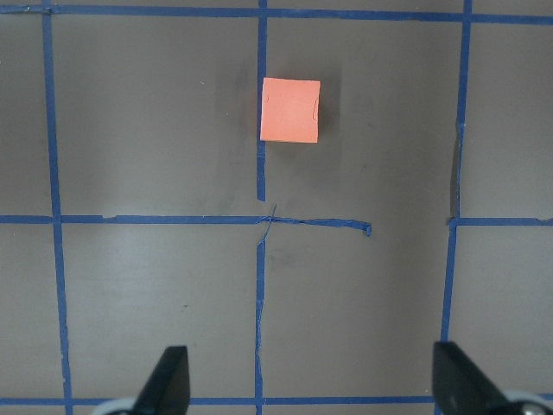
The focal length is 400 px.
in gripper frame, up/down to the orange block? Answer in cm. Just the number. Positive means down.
-14.2
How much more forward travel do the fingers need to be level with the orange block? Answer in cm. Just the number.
27.7
